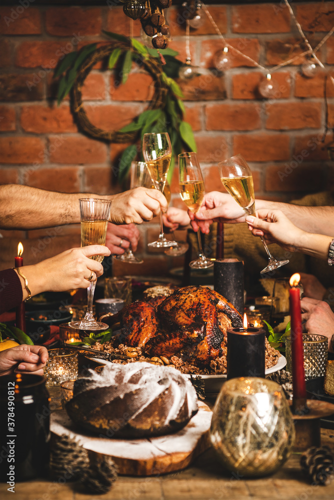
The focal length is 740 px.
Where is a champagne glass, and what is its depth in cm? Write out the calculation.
Pixel: (92, 237)
Opposite edges: (88, 329), (95, 198)
Apparent size = √((95 − 88)² + (329 − 198)²) = 131 px
Actual size ≈ 24.4 cm
Distance = focal length × actual size ÷ apparent size = 740 × 24.4 ÷ 131 = 137.8 cm
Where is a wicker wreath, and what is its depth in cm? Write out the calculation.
Pixel: (86, 71)
Opposite edges: (78, 124), (155, 58)
Apparent size = √((155 − 78)² + (124 − 58)²) = 101 px
Actual size ≈ 35.0 cm
Distance = focal length × actual size ÷ apparent size = 740 × 35.0 ÷ 101 = 256.4 cm
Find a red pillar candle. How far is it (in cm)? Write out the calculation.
Pixel: (297, 347)
Opposite edges: (294, 274), (300, 412)
Apparent size = √((300 − 294)² + (412 − 274)²) = 138 px
Actual size ≈ 19.9 cm
Distance = focal length × actual size ÷ apparent size = 740 × 19.9 ÷ 138 = 106.7 cm
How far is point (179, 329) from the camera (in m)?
1.287
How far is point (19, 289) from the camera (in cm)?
135.9
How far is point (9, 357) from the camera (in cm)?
121.5
